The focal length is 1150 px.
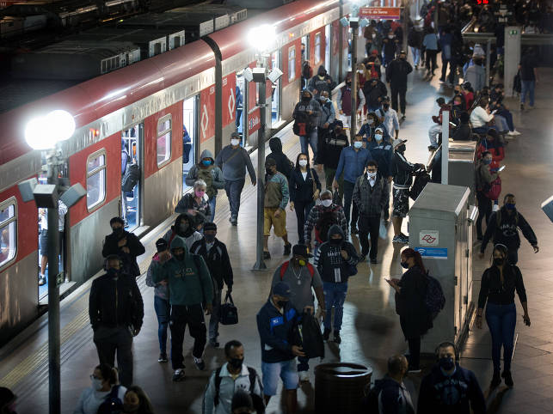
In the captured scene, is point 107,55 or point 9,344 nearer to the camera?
point 9,344

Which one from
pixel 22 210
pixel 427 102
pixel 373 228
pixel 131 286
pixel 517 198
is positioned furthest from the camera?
pixel 427 102

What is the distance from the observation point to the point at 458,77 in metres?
38.0

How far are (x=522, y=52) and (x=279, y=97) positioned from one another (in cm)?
1209

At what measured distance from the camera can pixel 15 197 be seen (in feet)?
44.1

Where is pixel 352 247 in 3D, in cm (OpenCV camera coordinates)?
(88, 47, 1330)

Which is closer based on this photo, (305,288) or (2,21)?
(305,288)

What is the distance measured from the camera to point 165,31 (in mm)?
20375

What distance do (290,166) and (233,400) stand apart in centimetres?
1025

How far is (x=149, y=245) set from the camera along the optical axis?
17.9 m

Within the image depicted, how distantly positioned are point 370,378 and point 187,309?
2.28 meters

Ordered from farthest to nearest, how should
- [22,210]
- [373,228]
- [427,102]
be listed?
[427,102]
[373,228]
[22,210]

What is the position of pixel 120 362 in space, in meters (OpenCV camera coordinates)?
(-1.58, 1.58, 11.70)

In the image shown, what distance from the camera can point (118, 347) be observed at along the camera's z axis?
11.6m

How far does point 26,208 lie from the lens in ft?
45.1

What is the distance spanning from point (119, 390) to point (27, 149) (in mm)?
4904

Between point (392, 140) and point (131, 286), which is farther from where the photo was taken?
point (392, 140)

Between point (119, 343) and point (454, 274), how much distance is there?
399 centimetres

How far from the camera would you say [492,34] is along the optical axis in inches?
1320

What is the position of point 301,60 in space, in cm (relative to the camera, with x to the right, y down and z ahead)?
(67, -395, 3091)

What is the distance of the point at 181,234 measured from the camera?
45.9 ft

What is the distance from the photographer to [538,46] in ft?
142

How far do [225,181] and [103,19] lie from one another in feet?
18.9
